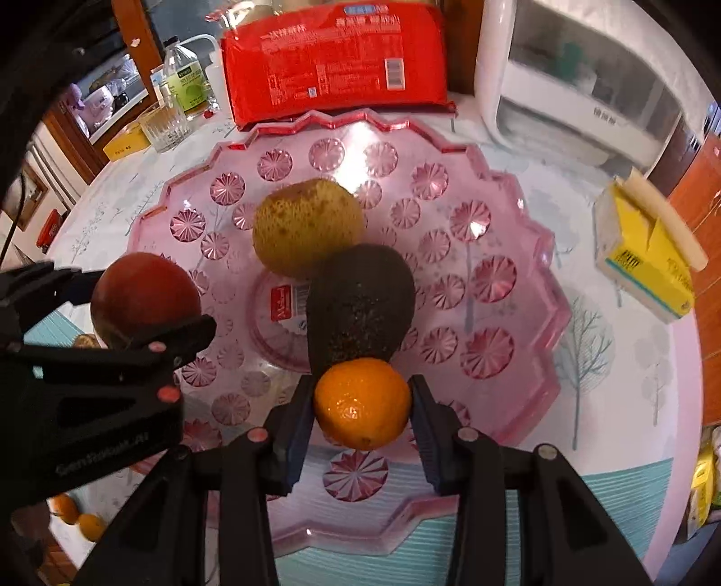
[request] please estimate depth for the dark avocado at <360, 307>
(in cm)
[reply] 12.5 cm
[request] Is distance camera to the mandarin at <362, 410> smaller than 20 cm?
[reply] yep
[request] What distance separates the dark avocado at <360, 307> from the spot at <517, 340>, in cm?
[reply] 7.6 cm
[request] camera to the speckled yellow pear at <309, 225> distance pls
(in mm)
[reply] 144 mm
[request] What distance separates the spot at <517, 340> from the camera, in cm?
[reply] 11.3 cm
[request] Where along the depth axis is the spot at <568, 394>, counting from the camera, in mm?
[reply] 149 mm
